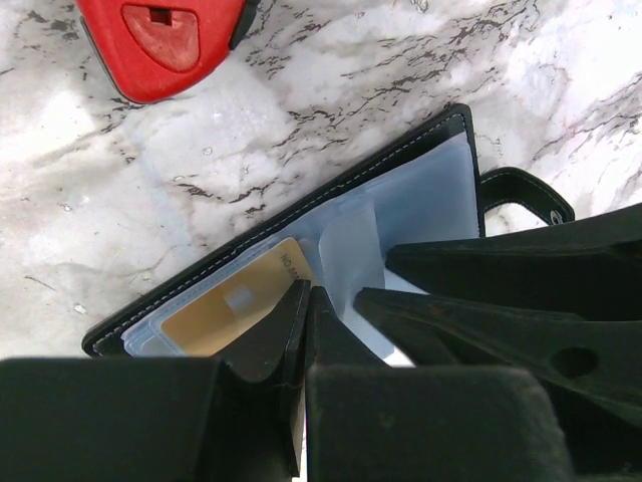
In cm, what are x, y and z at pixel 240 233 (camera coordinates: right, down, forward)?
(-2.9, -0.4, 13.5)

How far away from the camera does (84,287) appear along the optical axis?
12.1 cm

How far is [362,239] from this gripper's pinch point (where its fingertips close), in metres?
0.030

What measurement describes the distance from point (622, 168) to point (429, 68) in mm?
163

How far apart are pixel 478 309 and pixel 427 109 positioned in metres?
0.075

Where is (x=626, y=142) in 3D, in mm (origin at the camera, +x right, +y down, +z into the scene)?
(166, -57, 212)

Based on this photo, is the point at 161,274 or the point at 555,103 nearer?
the point at 161,274

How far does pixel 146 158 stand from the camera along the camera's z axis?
0.358 feet

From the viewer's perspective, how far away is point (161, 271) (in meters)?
0.129

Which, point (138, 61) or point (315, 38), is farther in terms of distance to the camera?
point (315, 38)

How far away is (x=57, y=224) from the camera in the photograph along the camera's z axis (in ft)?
0.353

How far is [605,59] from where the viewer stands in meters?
0.171

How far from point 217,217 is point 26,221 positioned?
51 millimetres

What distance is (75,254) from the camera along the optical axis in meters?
0.114

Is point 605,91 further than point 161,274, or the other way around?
point 605,91

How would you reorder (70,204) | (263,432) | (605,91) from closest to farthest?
(263,432)
(70,204)
(605,91)

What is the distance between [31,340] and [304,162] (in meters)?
0.103

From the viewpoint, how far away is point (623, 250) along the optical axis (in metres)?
0.100

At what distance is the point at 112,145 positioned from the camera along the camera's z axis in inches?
4.09

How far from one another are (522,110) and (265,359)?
5.97 inches

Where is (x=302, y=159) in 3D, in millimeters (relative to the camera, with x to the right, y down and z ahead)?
(-7, -29, 131)

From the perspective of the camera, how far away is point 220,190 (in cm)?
12.4

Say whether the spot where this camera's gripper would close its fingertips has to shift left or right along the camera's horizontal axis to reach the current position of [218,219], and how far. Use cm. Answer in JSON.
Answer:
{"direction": "left", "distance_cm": 2.8}

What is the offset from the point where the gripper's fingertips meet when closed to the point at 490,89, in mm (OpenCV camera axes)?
(71, -79, 2)

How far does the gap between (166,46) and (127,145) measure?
0.119ft

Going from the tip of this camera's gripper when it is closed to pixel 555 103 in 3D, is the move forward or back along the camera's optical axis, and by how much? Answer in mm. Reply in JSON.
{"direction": "forward", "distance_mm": 22}

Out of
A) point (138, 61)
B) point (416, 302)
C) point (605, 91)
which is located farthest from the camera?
point (605, 91)
